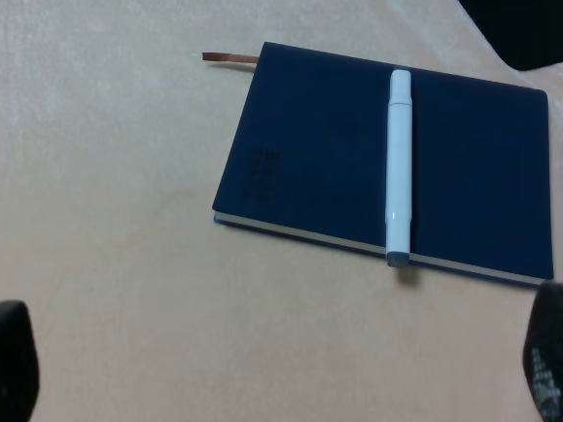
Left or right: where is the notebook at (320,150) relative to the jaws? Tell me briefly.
Looks like right.
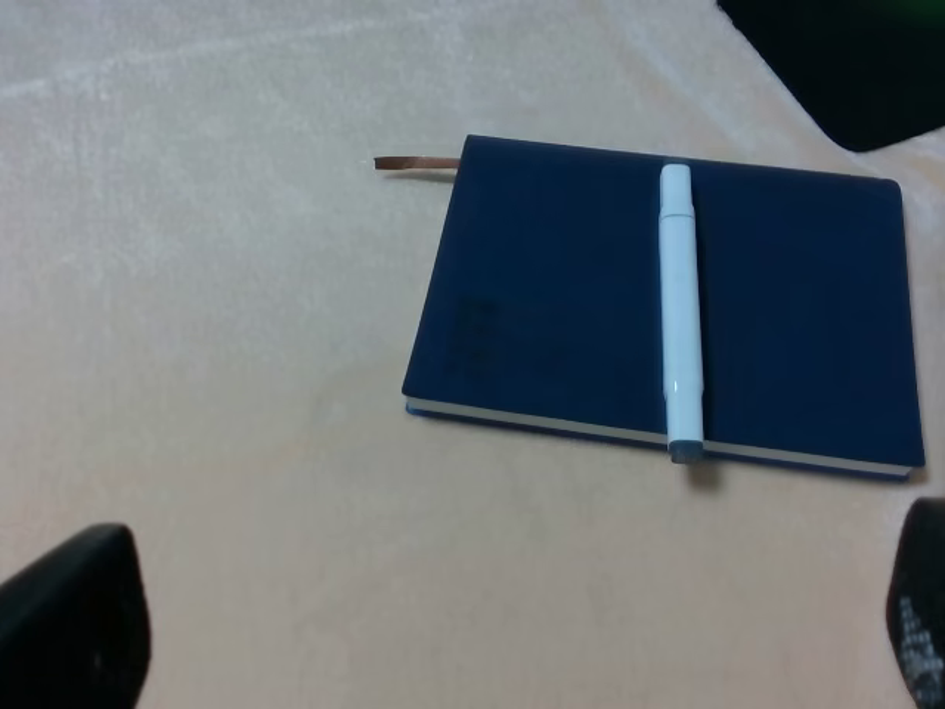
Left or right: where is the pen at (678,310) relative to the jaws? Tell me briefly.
Looks like right.
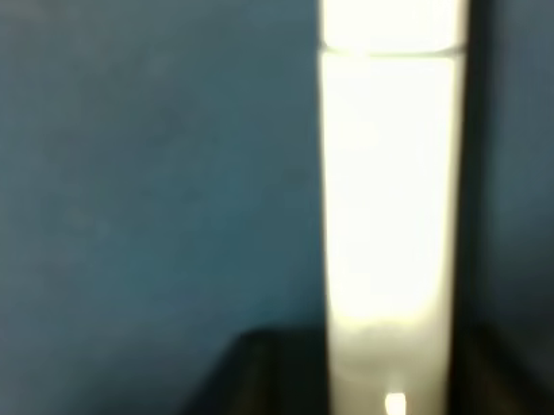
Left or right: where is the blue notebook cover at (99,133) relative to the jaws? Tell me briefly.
Looks like left.
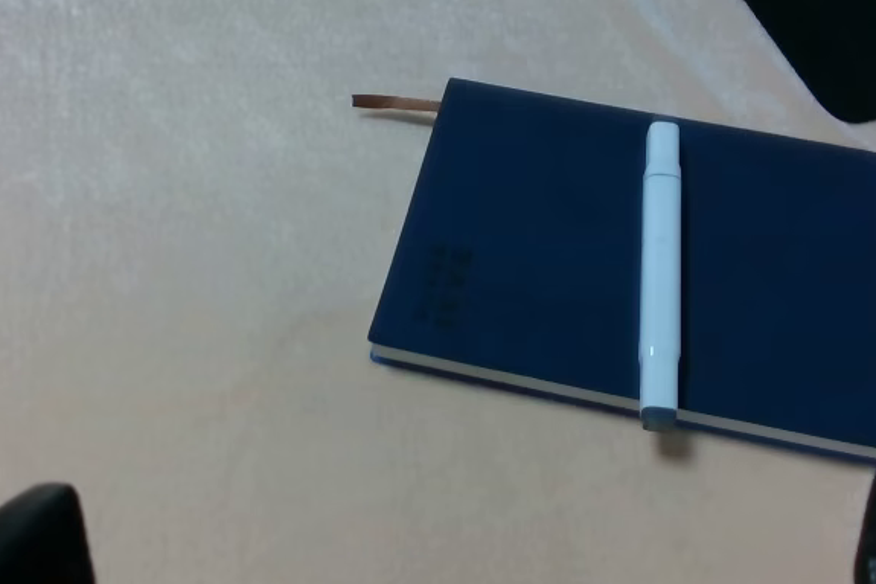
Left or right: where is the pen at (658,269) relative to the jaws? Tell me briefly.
Looks like right.
